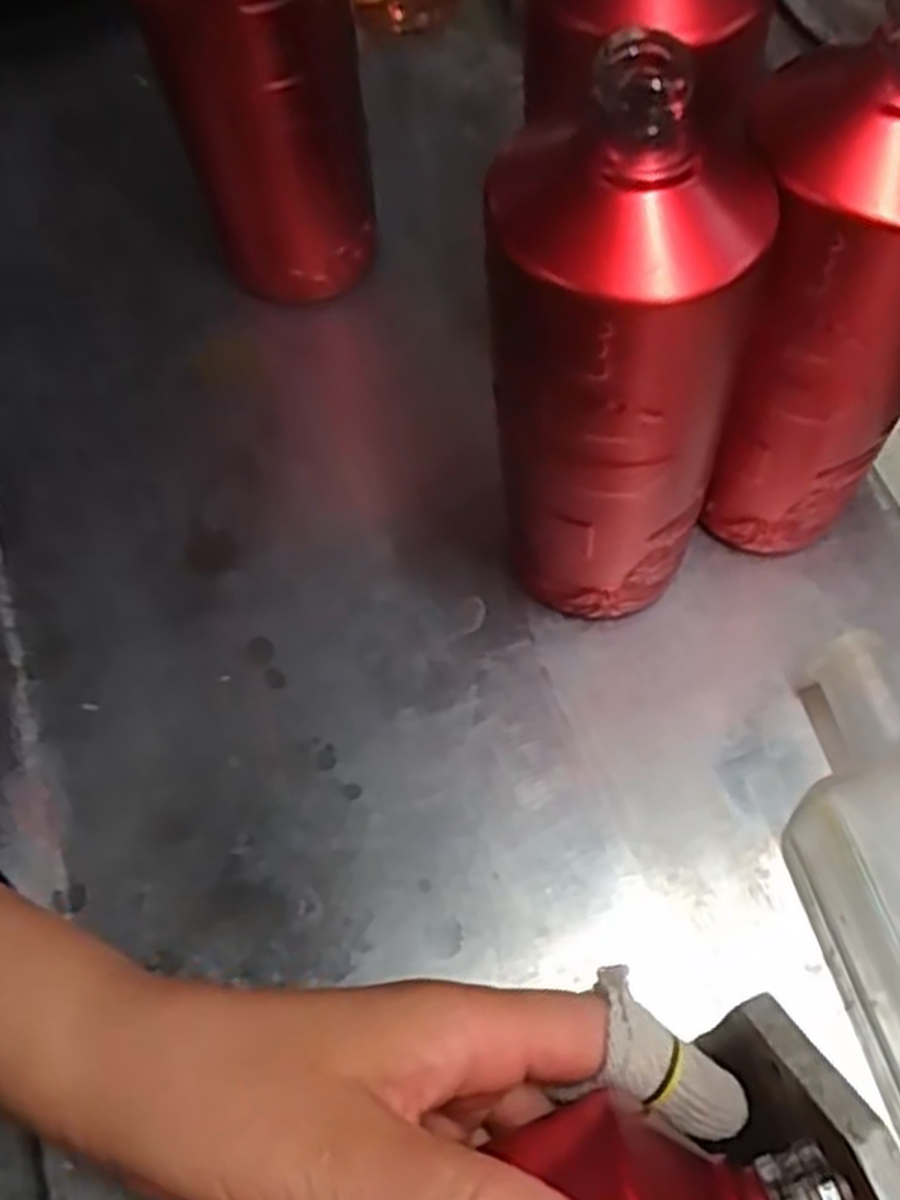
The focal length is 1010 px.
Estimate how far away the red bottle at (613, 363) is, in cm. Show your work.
Edge pixels: (628, 30), (628, 615)
Actual size ≈ 20.2 cm
Size in pixels = 615 - 30 = 585 px
Distance from the camera = focal length × actual size / size in pixels = 1010 × 20.2 / 585 = 34.9 cm
